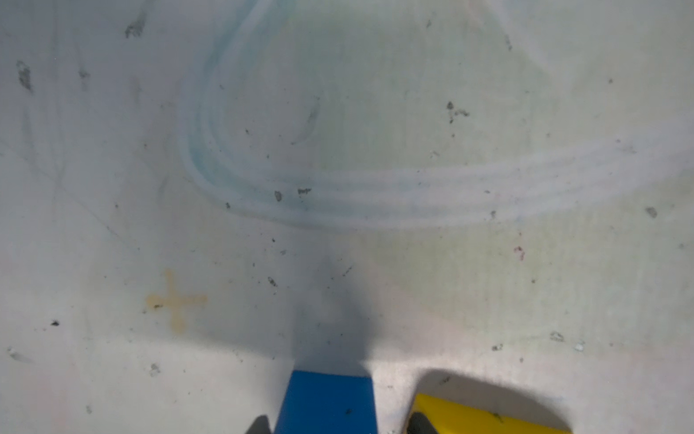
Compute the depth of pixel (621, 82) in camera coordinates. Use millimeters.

100

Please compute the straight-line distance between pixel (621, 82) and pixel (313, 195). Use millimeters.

103

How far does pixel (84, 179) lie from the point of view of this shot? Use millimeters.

110

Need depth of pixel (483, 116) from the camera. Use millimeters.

103

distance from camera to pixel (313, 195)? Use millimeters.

108

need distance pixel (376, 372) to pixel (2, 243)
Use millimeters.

154

